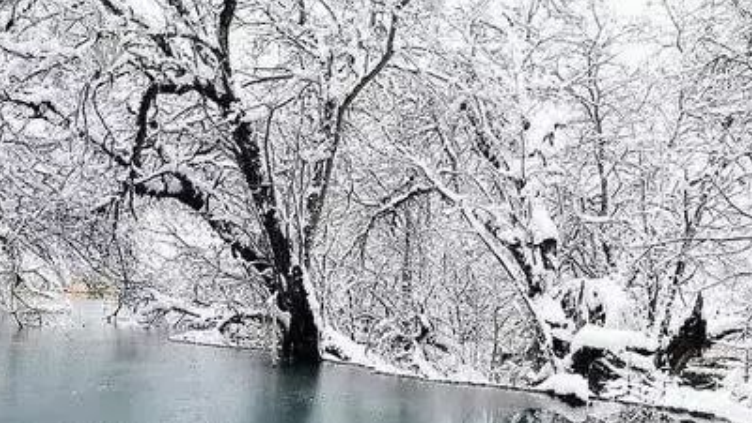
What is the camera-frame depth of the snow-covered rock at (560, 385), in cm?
587.1
